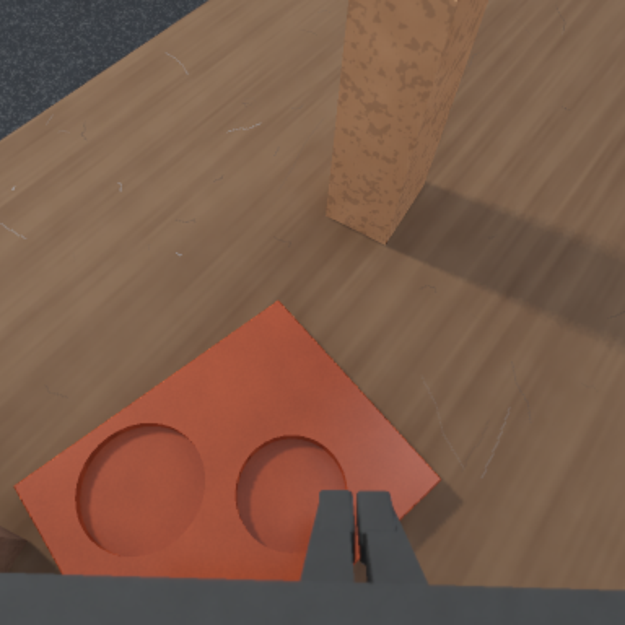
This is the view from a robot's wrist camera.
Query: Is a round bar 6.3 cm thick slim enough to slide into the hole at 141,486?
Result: no
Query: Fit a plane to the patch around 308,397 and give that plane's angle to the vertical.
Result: 90 deg
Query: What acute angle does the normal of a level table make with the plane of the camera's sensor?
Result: 63 deg
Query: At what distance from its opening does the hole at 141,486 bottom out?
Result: 0.4 cm
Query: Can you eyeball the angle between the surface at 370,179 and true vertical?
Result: 0 deg
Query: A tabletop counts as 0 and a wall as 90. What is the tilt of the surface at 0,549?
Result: 90 deg
